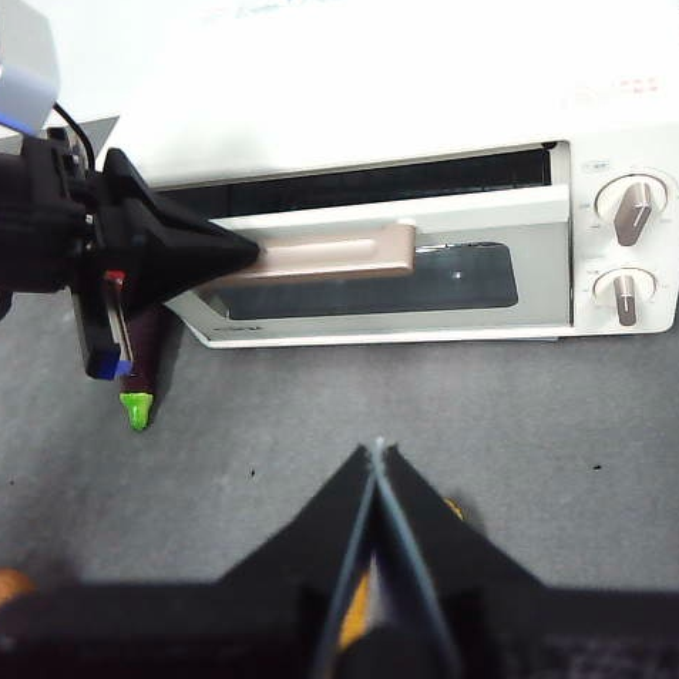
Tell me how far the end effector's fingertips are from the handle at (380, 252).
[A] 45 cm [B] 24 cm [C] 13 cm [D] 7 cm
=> B
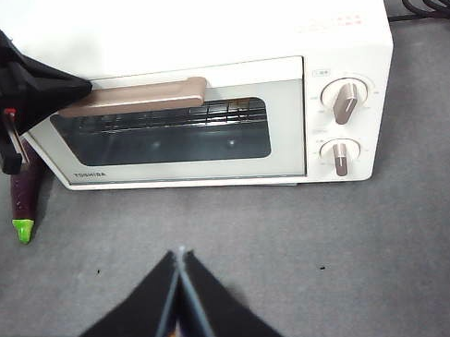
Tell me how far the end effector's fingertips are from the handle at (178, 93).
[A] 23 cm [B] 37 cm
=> A
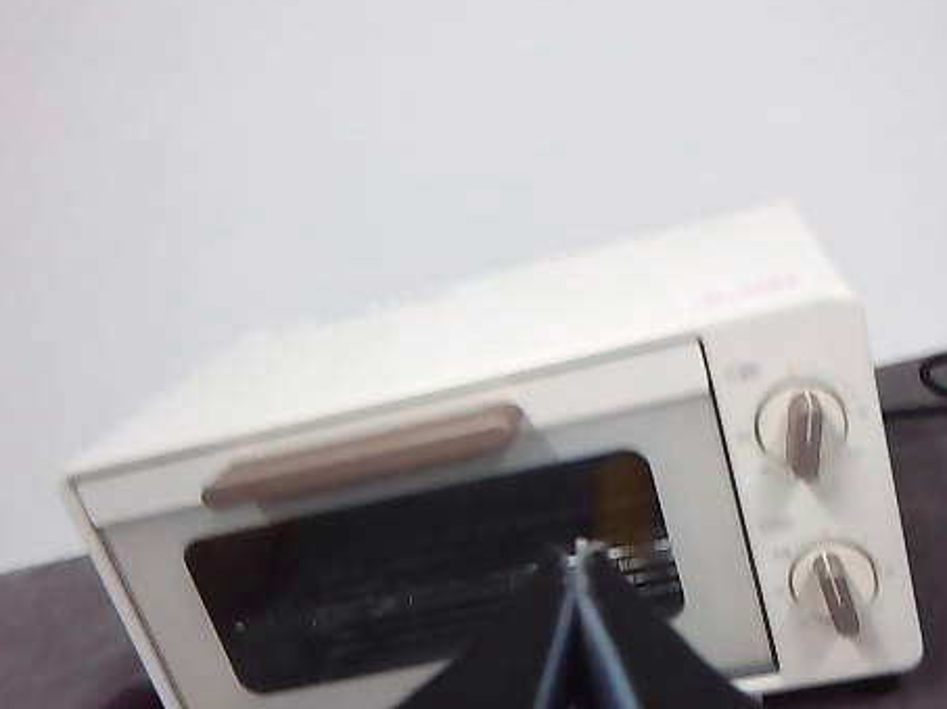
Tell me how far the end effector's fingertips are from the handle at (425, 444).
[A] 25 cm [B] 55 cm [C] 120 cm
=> A
